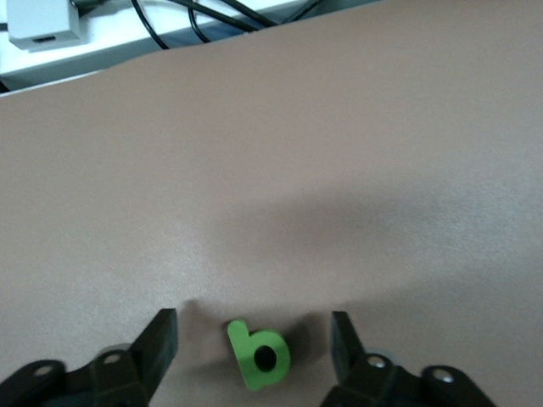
If I'm looking through this camera, how far away is the surface at <341, 242>?
A) 94 mm
B) 170 mm
-> B)
what is distance between the surface at <203, 76> and the surface at <427, 148>
A) 132 mm
B) 250 mm
-> A)
How far away from the viewer does the surface at <305, 108> sit?
A) 184 mm
B) 276 mm
C) 414 mm
D) 620 mm
-> A)
What is the distance between the camera and the surface at <127, 109>?
A) 187 mm
B) 82 mm
C) 124 mm
D) 55 mm
-> A)
Give the depth of the surface at <427, 148> relative to the camera.
A) 178 mm
B) 260 mm
C) 122 mm
-> A)
From the viewpoint of this shot, is the surface at <152, 119> under 380 mm away?
A) Yes
B) No
-> A)
